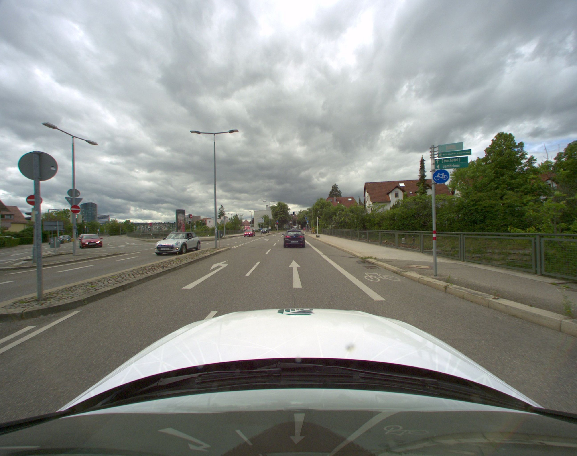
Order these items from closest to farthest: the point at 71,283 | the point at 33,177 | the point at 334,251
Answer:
the point at 33,177 → the point at 71,283 → the point at 334,251

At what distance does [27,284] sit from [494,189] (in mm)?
41662

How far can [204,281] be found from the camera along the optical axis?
6363 mm

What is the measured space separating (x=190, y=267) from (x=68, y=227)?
291ft

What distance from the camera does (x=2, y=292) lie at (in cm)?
571

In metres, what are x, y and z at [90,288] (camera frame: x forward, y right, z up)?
(5.03, -4.71, -1.43)

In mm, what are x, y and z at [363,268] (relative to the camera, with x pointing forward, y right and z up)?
(8023, 2640, -1522)

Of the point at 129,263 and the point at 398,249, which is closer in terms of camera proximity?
the point at 129,263

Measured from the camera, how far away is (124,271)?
7176mm

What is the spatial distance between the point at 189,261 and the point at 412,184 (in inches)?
1972

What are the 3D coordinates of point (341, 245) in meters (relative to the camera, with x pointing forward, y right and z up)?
(16.84, 3.85, -1.44)

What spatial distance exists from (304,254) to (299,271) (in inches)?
208

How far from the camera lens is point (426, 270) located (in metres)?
6.98

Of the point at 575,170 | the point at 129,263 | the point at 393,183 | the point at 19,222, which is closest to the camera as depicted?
the point at 129,263

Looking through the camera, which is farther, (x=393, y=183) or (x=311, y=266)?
(x=393, y=183)

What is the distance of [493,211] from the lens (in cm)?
2667

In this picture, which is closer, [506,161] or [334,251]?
[334,251]

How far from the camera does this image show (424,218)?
31599 millimetres

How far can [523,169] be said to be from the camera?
27595mm

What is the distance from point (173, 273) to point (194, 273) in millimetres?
709

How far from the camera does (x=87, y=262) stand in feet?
37.4

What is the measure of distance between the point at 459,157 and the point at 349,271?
4.61m

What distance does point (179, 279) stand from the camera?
6546 millimetres
